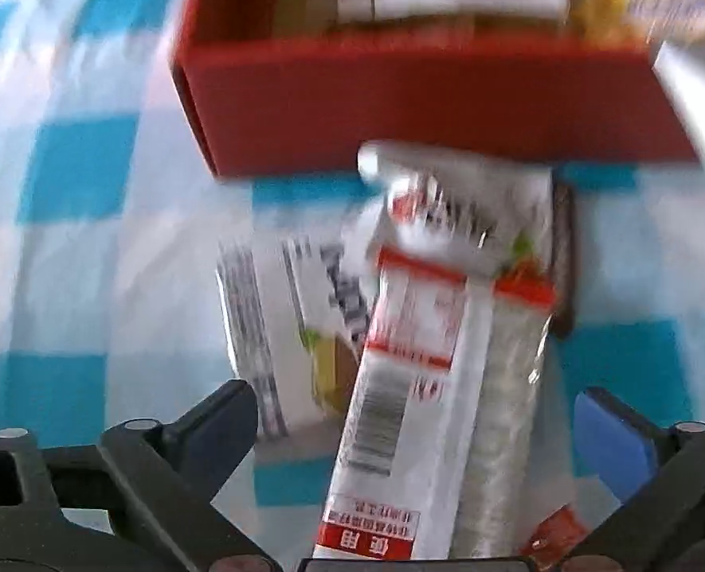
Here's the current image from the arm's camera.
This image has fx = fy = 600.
In terms of distance to the camera, which is greater: the red-and-white snack pack seen at (421, 413) or the red-printed bag seen at (461, 206)?
red-printed bag
What is the distance between the camera and the red box seen at (421, 110)? (Unit: inches)
7.8
Tell me if pixel (279, 507) is beyond 15 in from the camera. (Y/N)
N
What's the distance from my viewpoint to the white packet seen at (302, 333)? (Unit: inches)
7.6
Which is the closer of the two, pixel (614, 83) or pixel (95, 487)?
pixel (95, 487)
how far away is pixel (110, 106) from the camera in this shot
(Unit: inches)
10.0
Which would the camera see as farther away: pixel (625, 462) or pixel (115, 391)?
pixel (115, 391)
